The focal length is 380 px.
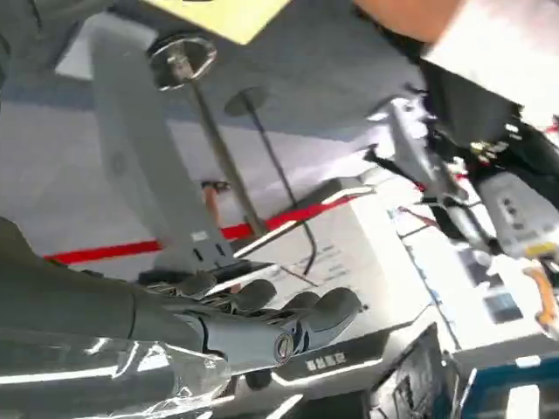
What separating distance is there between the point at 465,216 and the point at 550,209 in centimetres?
43.1

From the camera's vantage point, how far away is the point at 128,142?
1225 mm

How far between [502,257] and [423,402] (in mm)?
1476

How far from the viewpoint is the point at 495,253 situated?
1.728 metres

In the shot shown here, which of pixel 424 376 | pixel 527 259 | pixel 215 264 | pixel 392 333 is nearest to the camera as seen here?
pixel 215 264

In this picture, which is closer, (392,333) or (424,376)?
(424,376)

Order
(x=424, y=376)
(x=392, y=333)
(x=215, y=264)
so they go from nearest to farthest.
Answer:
(x=215, y=264) < (x=424, y=376) < (x=392, y=333)

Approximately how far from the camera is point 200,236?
3.951 feet

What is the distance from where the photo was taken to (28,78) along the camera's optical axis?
139.2cm

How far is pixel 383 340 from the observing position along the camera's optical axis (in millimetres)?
4593

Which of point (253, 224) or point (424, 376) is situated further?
point (424, 376)

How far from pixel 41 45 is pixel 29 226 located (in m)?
1.635

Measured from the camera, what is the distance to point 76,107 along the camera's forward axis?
166.4 cm

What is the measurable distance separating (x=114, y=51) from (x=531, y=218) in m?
1.666

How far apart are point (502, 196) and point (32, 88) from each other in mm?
1926

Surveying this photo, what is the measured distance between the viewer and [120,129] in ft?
4.091

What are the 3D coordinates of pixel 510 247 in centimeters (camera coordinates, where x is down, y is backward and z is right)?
(14.8, -154.4, 89.3)

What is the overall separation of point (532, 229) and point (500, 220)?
0.134 m

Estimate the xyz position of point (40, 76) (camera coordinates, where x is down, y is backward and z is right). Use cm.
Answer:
(-52.8, -140.7, -94.4)

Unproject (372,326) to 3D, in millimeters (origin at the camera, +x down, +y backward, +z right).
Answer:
(1436, -4750, 1130)

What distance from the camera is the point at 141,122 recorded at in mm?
1309

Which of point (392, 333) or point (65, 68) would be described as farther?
point (392, 333)

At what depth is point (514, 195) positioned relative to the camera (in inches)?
59.55
